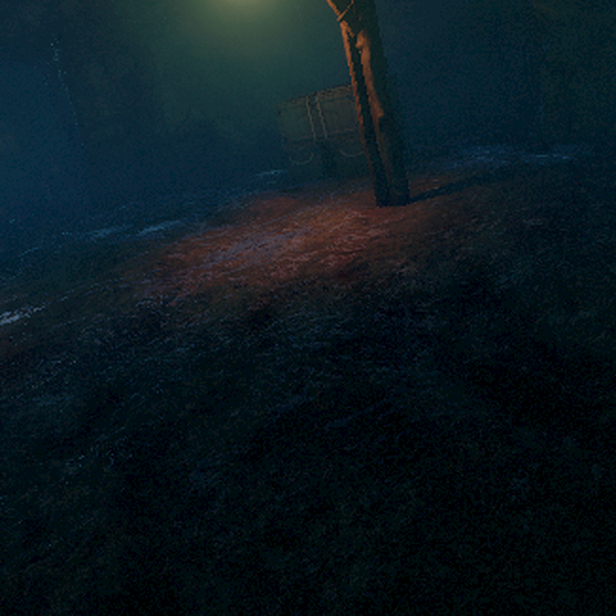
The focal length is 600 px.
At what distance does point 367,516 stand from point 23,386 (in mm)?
4437

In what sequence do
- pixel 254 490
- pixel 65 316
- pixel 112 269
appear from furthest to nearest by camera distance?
pixel 112 269 > pixel 65 316 > pixel 254 490

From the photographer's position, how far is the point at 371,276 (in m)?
7.00

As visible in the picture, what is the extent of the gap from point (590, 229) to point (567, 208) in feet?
2.75

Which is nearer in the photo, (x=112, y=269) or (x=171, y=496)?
(x=171, y=496)

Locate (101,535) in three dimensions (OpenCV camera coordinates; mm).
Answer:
(-1270, 1419, 3825)

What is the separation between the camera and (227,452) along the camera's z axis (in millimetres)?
4281

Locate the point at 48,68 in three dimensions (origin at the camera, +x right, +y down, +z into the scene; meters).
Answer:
(-7.40, -6.85, 18.13)

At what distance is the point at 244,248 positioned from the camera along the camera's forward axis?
931 cm

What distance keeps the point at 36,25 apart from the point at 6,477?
13.7 meters

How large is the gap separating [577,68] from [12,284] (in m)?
10.3

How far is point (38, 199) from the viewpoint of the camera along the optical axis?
22887 mm

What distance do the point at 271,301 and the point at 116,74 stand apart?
1148 centimetres

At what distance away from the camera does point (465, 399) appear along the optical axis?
13.7 ft

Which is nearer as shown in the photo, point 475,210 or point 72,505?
point 72,505

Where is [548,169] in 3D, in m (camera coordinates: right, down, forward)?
(3.82, -2.18, 9.34)

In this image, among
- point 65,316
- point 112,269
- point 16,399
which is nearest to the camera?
point 16,399

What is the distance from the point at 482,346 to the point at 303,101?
29.8 feet

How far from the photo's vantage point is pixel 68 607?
3338 mm

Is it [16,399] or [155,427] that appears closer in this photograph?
[155,427]

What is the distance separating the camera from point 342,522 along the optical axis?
131 inches

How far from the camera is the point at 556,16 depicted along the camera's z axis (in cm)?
1027

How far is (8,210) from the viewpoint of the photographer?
2167 cm
